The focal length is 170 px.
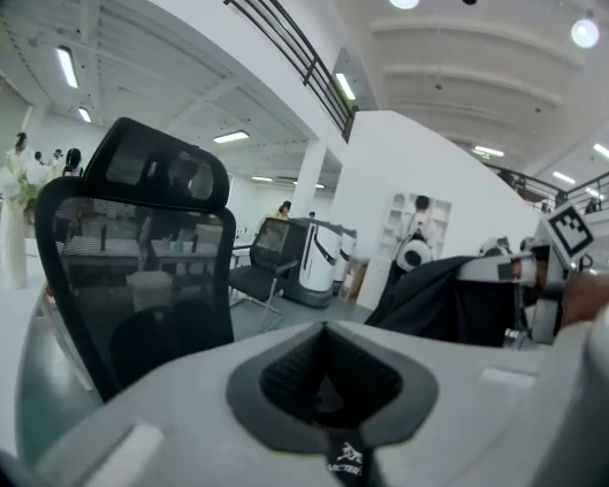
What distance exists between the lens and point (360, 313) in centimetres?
220.9

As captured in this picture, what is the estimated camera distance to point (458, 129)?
3704 millimetres

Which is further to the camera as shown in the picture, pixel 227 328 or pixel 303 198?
pixel 303 198

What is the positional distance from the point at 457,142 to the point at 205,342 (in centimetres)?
739.0

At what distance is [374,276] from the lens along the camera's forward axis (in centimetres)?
244.8

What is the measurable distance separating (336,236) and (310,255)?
40.7 cm

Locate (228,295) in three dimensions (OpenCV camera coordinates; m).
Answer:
(-0.258, 0.176, 0.560)

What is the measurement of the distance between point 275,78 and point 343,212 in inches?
93.57

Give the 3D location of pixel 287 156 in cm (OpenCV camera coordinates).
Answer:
(-43.7, -210.9, 392.3)

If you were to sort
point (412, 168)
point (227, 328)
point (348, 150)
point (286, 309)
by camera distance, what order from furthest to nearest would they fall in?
point (348, 150) > point (412, 168) > point (286, 309) > point (227, 328)

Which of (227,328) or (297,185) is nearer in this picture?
(227,328)

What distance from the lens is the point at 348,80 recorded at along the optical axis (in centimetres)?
331.8

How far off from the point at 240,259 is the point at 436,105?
6748 mm

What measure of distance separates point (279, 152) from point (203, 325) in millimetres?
4131

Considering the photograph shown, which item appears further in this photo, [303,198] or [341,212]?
[341,212]

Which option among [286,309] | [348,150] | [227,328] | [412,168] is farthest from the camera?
[348,150]

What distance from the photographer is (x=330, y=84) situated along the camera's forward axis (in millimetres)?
2538

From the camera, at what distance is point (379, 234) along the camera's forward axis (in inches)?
111.64

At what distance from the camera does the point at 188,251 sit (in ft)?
1.47

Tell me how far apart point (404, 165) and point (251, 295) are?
3.14 metres

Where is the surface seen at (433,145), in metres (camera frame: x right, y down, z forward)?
(2.316, -1.779, 2.414)

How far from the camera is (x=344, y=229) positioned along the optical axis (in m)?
2.66

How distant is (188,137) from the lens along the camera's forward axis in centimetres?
378.5
